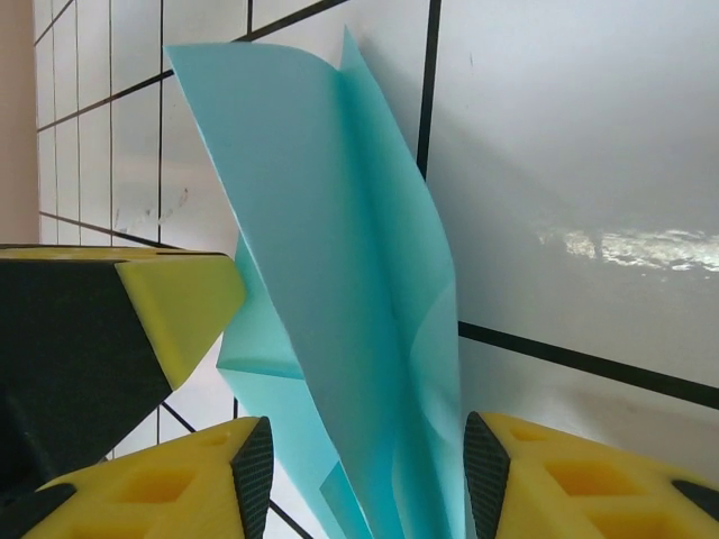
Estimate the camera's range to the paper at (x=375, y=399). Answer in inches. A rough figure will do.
5 inches
